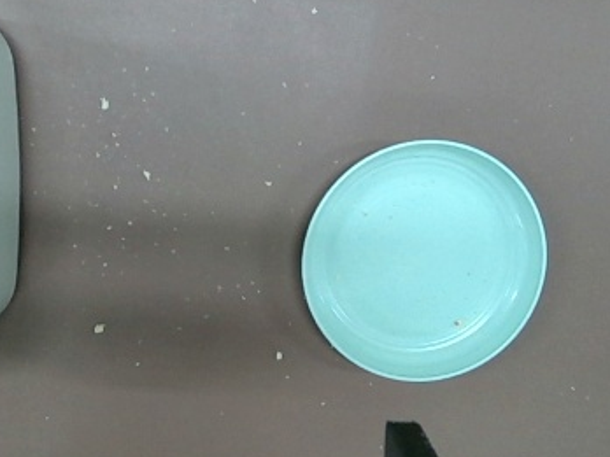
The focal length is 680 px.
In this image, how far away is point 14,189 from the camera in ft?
1.631

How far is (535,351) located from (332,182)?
23.0cm

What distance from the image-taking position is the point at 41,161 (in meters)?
0.520

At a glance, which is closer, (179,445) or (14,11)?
(14,11)

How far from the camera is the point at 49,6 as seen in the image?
497mm

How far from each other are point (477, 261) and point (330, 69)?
0.656 feet

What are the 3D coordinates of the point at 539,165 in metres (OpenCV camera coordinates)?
(0.190, -0.053, 0.578)

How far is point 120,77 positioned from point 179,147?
7.2 centimetres

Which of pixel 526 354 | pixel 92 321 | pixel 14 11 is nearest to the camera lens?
pixel 14 11

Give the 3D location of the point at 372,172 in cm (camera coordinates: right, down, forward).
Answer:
(5.3, -4.6, 55.2)

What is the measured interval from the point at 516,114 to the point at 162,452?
0.408m

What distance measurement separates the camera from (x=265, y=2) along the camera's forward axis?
52.1cm

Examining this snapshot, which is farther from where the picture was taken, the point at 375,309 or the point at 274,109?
the point at 375,309

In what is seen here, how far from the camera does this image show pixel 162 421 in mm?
577

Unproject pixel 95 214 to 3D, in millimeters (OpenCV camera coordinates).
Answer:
(-169, -11, 535)

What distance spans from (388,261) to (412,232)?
31 millimetres

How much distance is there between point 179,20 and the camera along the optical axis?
1.686 ft

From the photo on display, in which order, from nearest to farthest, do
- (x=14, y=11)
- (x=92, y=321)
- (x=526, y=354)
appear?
(x=14, y=11), (x=92, y=321), (x=526, y=354)

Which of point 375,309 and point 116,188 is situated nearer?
point 116,188

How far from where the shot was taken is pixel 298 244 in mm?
563

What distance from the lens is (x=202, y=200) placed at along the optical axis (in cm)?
54.5

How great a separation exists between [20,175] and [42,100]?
0.062 metres

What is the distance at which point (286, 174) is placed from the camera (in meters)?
0.550
